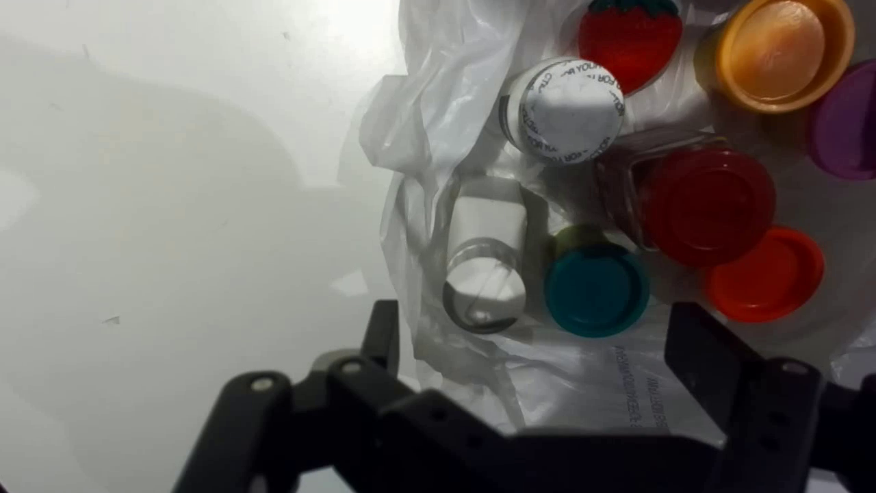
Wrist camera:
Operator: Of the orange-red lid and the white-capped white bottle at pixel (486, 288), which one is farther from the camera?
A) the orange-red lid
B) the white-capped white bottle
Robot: A
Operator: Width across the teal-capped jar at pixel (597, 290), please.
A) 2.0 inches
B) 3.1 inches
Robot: A
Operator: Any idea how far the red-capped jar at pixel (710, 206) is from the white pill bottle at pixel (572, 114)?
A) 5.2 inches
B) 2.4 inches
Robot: B
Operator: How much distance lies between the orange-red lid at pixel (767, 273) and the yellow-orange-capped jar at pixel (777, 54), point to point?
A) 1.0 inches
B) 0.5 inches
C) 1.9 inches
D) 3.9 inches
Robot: D
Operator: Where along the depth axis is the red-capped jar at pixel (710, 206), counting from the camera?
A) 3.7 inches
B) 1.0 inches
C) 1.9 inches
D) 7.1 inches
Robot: D
